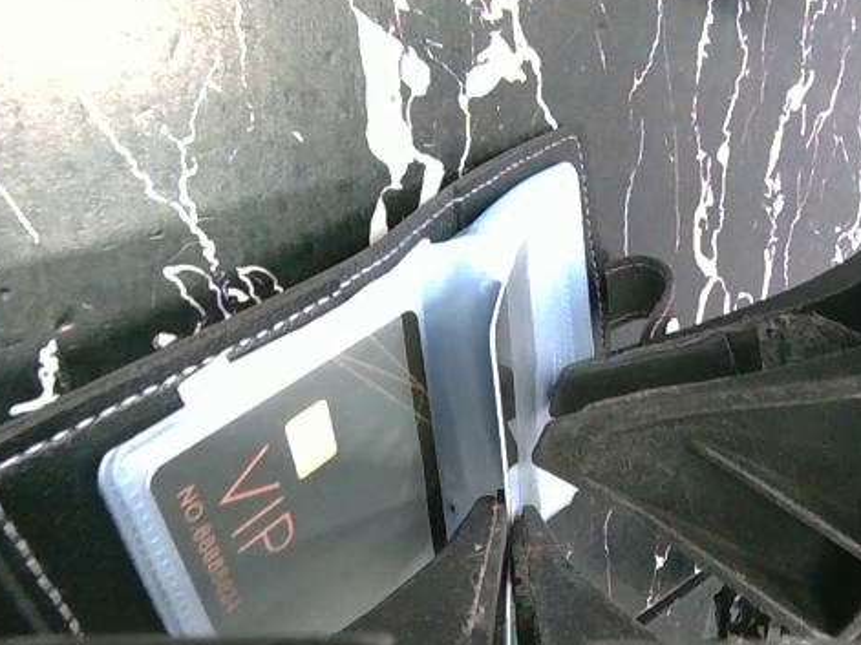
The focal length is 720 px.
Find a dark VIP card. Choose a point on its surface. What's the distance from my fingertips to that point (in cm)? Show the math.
Where the fingertips would meet: at (508, 522), depth: about 14.9 cm
Dark VIP card: at (300, 512), depth: about 13.9 cm
Ahead = object depth - fingertip depth = 13.9 - 14.9 = -1.0 cm
Right of the fingertips: about -4.0 cm
Down from the fingertips: about -0.3 cm
Straight-line distance = sqrt(ahead^2 + right^2 + down^2) = sqrt((-1.0)^2 + (-4.0)^2 + (-0.3)^2) = 4.1 cm
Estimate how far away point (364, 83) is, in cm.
13.8
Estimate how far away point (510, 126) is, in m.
0.169
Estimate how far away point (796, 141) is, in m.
0.281
